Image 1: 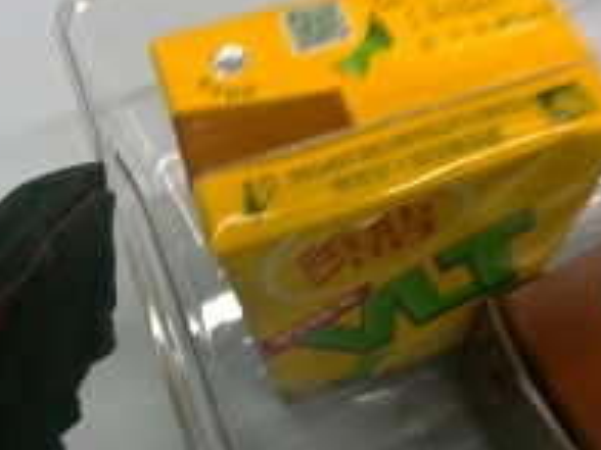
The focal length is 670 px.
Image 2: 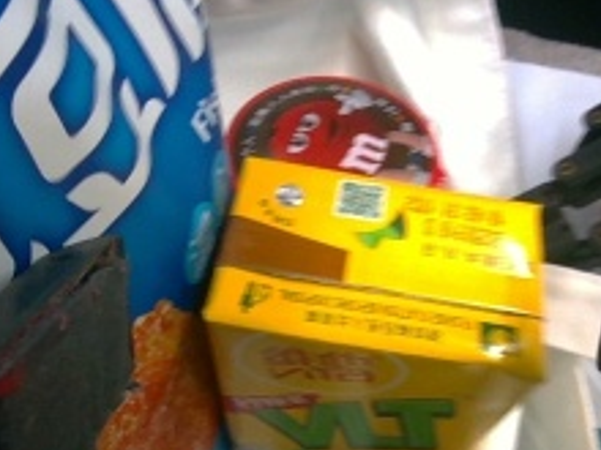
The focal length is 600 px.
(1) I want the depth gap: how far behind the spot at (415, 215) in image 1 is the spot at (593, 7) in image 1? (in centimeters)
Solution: 14.7
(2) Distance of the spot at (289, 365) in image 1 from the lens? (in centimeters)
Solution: 14.8
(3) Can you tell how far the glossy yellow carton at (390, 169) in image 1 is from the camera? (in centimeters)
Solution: 9.1
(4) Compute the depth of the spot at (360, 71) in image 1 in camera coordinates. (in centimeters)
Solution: 9.8
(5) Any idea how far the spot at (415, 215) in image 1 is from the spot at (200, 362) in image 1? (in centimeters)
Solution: 11.8
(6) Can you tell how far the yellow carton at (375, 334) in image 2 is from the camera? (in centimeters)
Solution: 10.6
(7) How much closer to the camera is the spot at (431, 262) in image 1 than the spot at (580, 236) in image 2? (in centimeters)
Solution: 9.3
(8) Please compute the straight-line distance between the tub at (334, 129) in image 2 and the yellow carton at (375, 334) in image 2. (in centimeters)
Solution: 8.5
